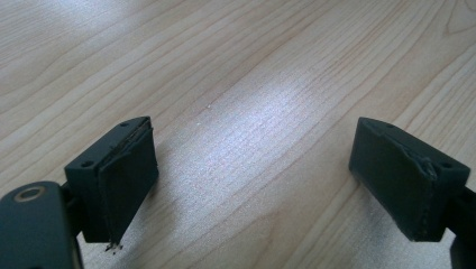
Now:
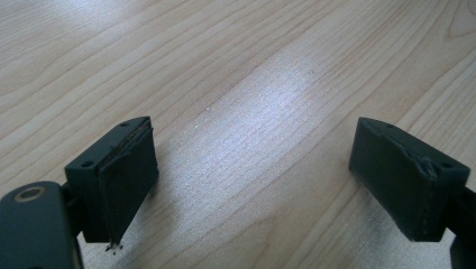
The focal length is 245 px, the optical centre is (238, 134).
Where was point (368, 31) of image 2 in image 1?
[367, 28]
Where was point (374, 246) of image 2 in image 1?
[376, 239]
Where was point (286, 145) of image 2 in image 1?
[288, 141]
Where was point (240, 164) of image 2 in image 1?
[242, 160]
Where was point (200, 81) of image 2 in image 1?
[201, 79]
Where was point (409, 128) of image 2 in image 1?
[409, 123]
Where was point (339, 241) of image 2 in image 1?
[342, 235]
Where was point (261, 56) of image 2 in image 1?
[261, 54]
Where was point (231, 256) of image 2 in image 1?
[235, 251]
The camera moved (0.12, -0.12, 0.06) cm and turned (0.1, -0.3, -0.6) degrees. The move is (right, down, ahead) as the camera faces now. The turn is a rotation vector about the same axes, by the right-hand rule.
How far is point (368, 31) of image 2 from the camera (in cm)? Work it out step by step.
In image 1: (367, 28)
Lens distortion: small
Without the rotation = (367, 28) rotated by (-0.1, 0.3, 0.6) degrees = (370, 30)
Disparity in x = 370 - 368 = 2 px, too small to triangulate
Depth ≈ 13.6 cm
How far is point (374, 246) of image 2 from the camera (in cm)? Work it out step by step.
In image 1: (376, 239)
Lens distortion: small
Without the rotation = (376, 239) rotated by (-0.1, 0.3, 0.6) degrees = (377, 241)
Disparity in y = 241 - 246 = -5 px, too small to triangulate
Depth ≈ 9.1 cm
